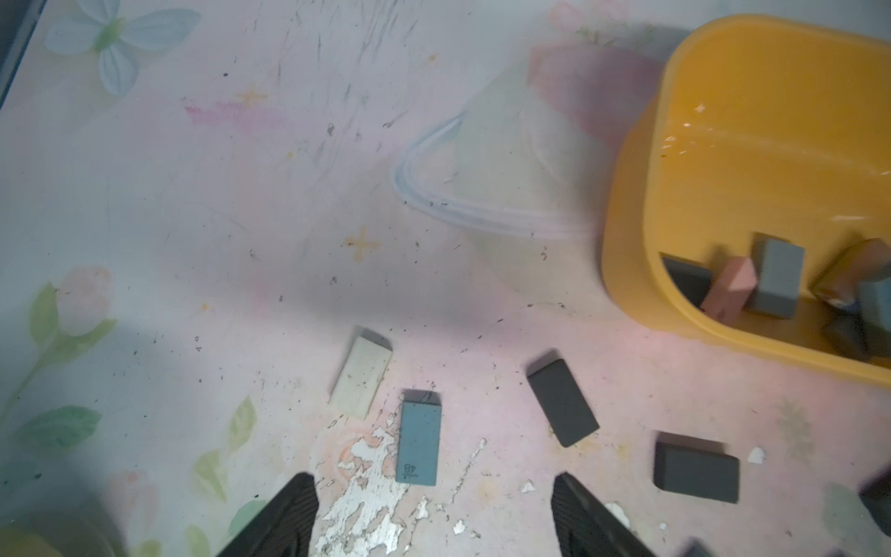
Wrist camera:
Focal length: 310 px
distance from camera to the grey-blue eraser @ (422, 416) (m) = 0.192
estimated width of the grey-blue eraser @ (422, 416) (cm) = 2.5
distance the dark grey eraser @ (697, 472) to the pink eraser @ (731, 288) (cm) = 10.5
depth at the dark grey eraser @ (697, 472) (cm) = 18.6
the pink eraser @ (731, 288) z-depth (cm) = 18.7
